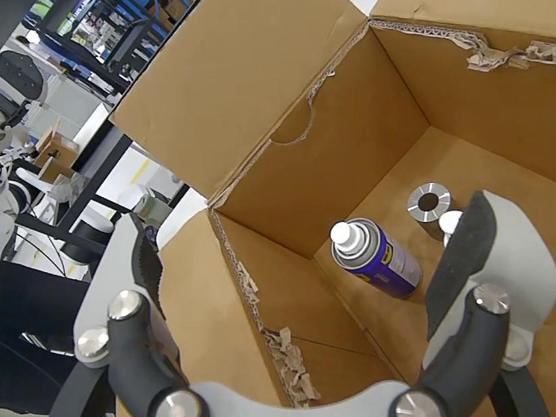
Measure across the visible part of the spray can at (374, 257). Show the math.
Actual span ≈ 3.9 cm
Edge pixels: (360, 278), (388, 237)
Span in pixels = √((388 − 360)² + (278 − 237)²) = 50 px
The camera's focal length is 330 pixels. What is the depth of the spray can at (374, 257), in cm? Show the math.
Depth = focal length × actual span / span in pixels = 330 × 3.9 / 50 = 25.7 cm
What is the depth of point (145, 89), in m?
0.294
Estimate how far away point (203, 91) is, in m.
0.295
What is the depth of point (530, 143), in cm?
25.5
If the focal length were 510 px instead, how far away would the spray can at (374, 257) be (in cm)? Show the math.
Depth = focal length × actual span / span in pixels = 510 × 3.9 / 50 = 39.8 cm
